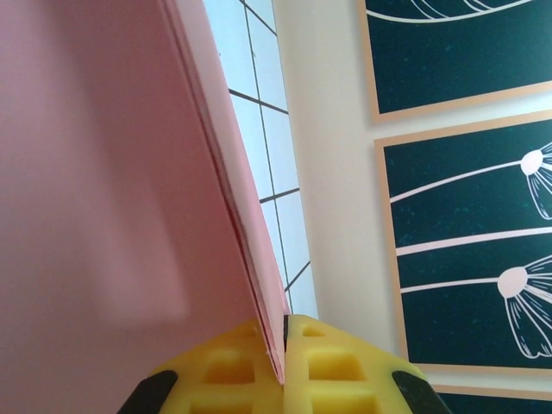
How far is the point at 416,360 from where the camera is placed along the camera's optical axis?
0.48 metres

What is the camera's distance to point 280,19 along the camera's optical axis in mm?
457

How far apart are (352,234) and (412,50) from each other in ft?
0.82

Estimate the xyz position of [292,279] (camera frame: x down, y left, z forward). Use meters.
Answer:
(0.078, -0.020, 0.391)

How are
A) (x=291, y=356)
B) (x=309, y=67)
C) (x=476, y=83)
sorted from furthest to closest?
(x=309, y=67), (x=476, y=83), (x=291, y=356)

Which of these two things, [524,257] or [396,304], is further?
[396,304]

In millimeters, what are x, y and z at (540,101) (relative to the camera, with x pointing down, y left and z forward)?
(-126, -306, 390)

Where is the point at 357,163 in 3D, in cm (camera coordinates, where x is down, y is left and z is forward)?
(-6.4, -11.1, 46.5)

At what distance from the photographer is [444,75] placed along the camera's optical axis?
0.42 metres

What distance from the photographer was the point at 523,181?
1.331 ft

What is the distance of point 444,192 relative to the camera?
0.44 meters

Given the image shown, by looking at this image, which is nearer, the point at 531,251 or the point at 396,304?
the point at 531,251

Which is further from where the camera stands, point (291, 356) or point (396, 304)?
point (396, 304)

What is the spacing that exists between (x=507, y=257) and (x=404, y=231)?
125 millimetres

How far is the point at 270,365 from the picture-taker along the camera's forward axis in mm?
65

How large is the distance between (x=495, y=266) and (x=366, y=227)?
0.17 metres

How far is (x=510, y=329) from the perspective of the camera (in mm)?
434

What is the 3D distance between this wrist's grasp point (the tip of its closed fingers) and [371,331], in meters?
0.44

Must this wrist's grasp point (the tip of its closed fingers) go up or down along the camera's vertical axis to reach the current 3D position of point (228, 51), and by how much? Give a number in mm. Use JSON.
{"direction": "up", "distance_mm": 174}

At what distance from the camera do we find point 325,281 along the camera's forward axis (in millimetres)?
495

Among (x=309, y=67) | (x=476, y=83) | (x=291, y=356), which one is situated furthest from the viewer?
(x=309, y=67)

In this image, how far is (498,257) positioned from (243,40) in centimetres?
39.7

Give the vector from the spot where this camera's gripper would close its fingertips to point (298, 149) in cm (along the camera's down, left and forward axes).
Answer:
(-11.8, -3.0, 37.7)

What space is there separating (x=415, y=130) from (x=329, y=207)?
150mm

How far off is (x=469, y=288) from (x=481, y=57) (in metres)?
0.29

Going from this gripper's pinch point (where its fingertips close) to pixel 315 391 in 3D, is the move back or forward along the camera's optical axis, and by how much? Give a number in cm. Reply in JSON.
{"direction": "back", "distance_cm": 3.6}

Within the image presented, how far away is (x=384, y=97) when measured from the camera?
0.44 metres
